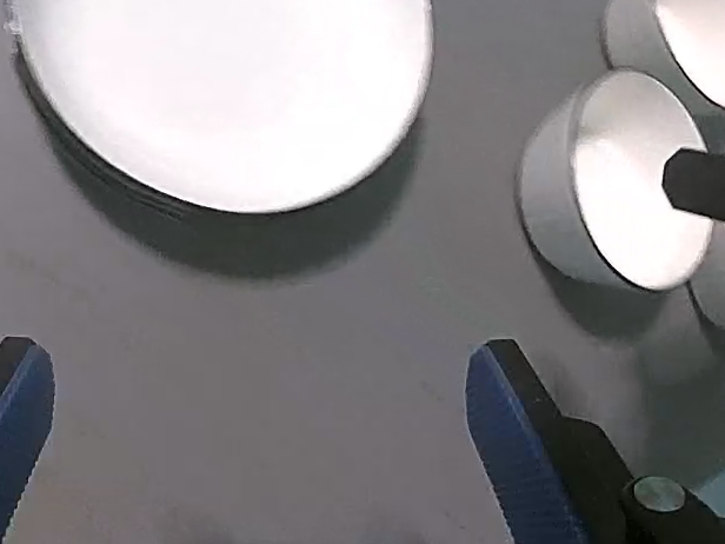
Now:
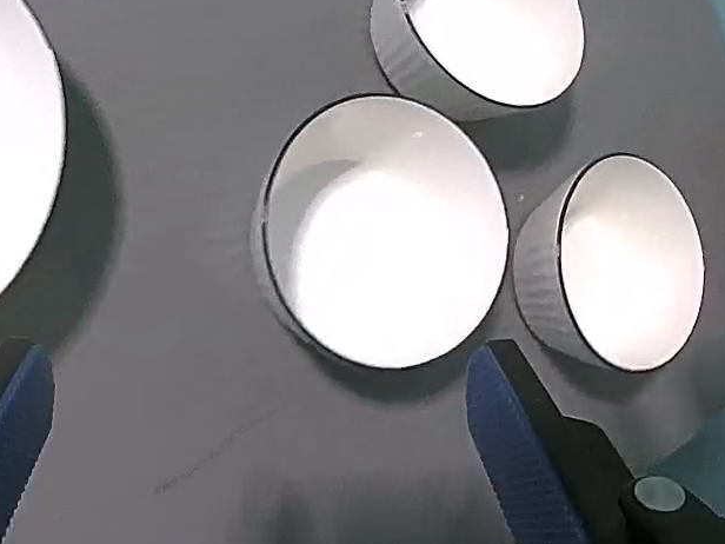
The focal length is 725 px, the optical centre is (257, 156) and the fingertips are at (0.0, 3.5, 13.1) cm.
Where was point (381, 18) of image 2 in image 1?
[621, 15]
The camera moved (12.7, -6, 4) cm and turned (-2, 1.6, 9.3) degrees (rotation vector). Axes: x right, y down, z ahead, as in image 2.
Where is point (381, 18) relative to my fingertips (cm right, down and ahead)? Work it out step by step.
Same point in image 1: (621, 15)
Lens distortion: too large to triangulate
Estimated depth ~ 34.4 cm
Right of the camera ~ 6.1 cm
Down from the camera ~ -6.7 cm
From the fingertips = (right, down, depth) - fingertips = (6.1, -6.7, 34.4) - (0.0, 3.5, 13.1) = (6.1, -10.2, 21.3) cm
Is that point where the fingertips would close? no
